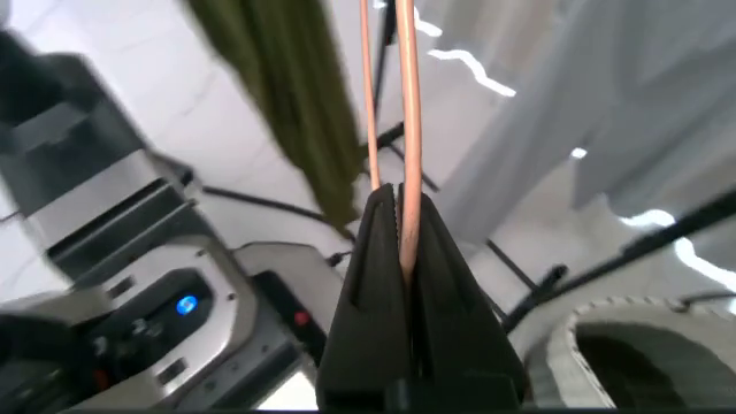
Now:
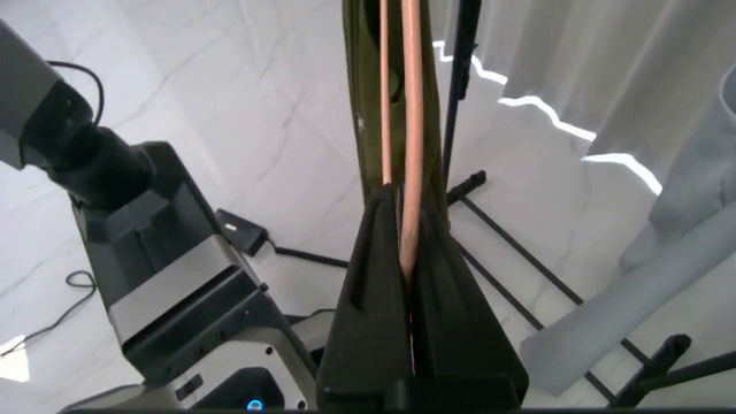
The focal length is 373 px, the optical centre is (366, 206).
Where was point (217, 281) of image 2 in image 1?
[145, 193]
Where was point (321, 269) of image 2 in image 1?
[250, 208]
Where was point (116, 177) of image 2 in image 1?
[23, 84]
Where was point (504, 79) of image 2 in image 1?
[437, 31]
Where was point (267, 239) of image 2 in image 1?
[193, 179]
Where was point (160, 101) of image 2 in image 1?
[59, 21]
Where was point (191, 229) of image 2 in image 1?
[113, 144]
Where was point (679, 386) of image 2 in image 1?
[555, 305]
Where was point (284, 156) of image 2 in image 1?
[211, 94]
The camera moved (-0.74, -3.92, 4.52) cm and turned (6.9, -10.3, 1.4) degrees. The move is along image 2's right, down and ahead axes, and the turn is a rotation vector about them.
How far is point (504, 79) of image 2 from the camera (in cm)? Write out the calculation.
In image 1: (437, 31)
Lens distortion: small
Corrected for the turn = (437, 31) rotated by (-6.9, 10.3, -1.4) degrees = (501, 74)
Shift in y = 74 − 79 = -5 px, too small to triangulate
Estimated depth ≈ 155.2 cm
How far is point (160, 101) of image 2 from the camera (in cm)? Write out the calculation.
In image 1: (59, 21)
Lens distortion: small
Corrected for the turn = (59, 21) rotated by (-6.9, 10.3, -1.4) degrees = (165, 97)
Shift in x = 165 − 160 = 5 px, too small to triangulate
Estimated depth ≈ 169.2 cm
